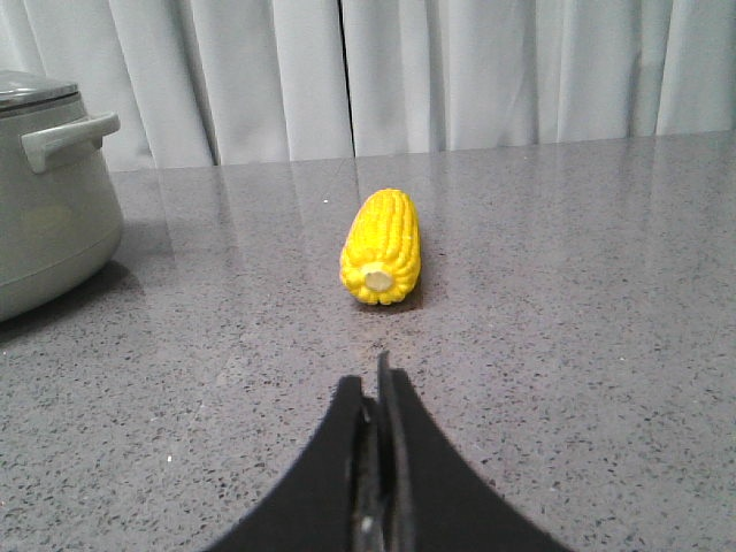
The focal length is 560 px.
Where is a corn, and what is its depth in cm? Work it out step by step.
Pixel: (381, 246)
Opposite edges: (343, 247), (420, 247)
Apparent size = 420 - 343 = 77 px
Physical size ≈ 5.0 cm
Distance from the camera = focal length * physical size / apparent size = 560 * 5.0 / 77 = 36.4 cm
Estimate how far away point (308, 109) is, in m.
0.756
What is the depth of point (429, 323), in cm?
34.0
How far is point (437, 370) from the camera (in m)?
0.294
